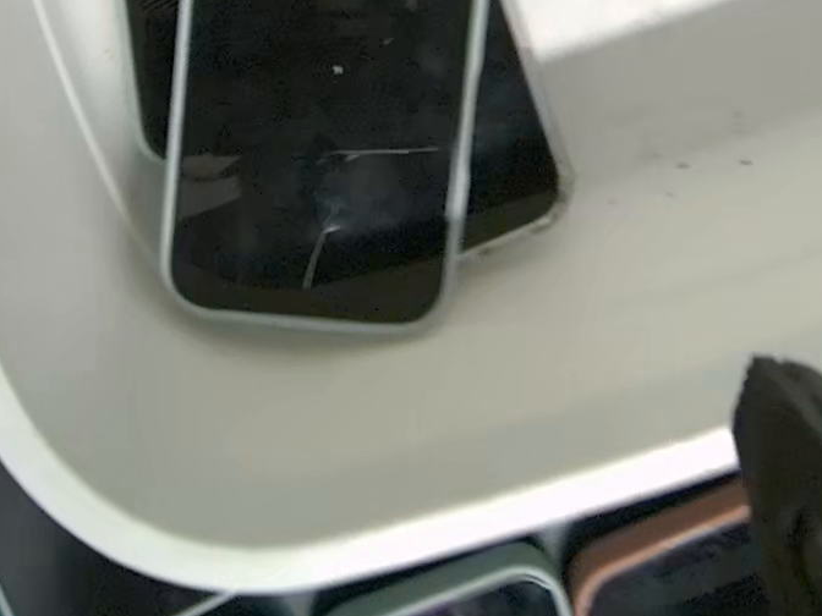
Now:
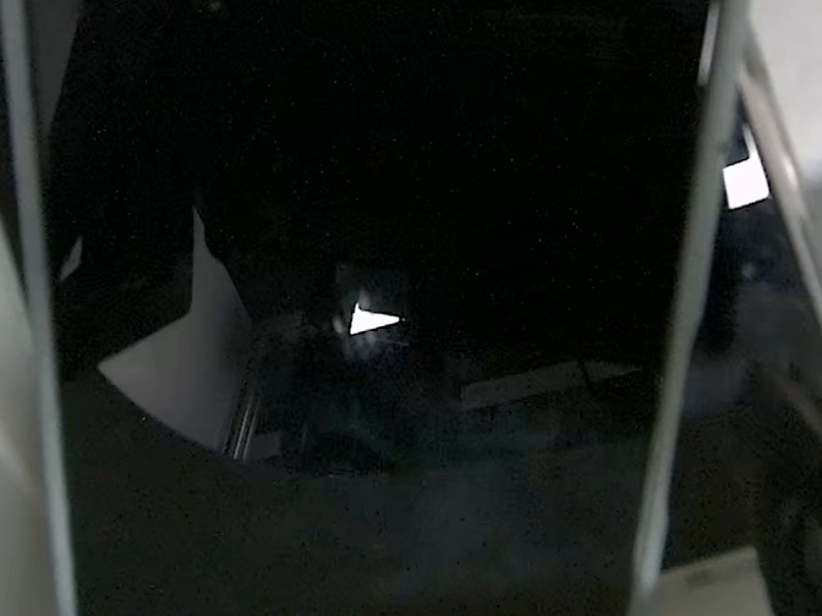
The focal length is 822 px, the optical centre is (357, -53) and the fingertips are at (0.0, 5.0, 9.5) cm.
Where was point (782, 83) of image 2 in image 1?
[524, 6]
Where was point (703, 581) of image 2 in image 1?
[487, 252]
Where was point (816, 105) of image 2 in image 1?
[540, 19]
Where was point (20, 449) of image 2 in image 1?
[123, 192]
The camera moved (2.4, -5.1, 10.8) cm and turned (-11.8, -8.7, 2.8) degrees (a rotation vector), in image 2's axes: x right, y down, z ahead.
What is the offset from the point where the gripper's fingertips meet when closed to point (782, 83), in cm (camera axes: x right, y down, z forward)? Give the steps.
In image 1: (524, 6)
Lens distortion: small
Corrected for the turn = (524, 6) rotated by (11.8, 8.7, -2.8) degrees = (660, -177)
Parallax in y = -177 - 83 = -260 px
Pixels from centre = -177 - (-53) = -124 px
Depth = (focal length · move down - pixels from centre · move ahead) / parallax = (822 · (-5.1) - (-124) · 10.8) / (-260) = (-4192.2 - (-1339.2)) / (-260) = -2853 / (-260) = 11.0 cm
Right of the camera = (x - centre x) · depth / focal length = (782 - 357) · 11.0 / 822 = 5.7 cm
Down from the camera = (y - centre y) · depth / focal length = (83 - (-53)) · 11.0 / 822 = 1.8 cm
Offset = (right, down, depth) - fingertips = (5.7, 1.8, 11.0) - (0.0, 5.0, 9.5) = (5.7, -3.2, 1.5) cm
Would the fingertips close on that exact spot? no
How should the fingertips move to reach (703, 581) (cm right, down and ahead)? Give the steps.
In image 1: (487, 252)
Lens distortion: small
Corrected for the turn = (487, 252) rotated by (11.8, 8.7, -2.8) degrees = (620, 68)
Parallax in y = 68 - 581 = -513 px
Pixels from centre = 68 - (-53) = 121 px
Depth = (focal length · move down - pixels from centre · move ahead) / parallax = (822 · (-5.1) - 121 · 10.8) / (-513) = (-4192.2 - 1306.8) / (-513) = -5499 / (-513) = 10.7 cm
Right of the camera ≈ 4.5 cm
Down from the camera ≈ 7.8 cm
Offset = (right, down, depth) - fingertips = (4.5, 7.8, 10.7) - (0.0, 5.0, 9.5) = (4.5, 2.8, 1.2) cm
Would the fingertips close on that exact spot? no
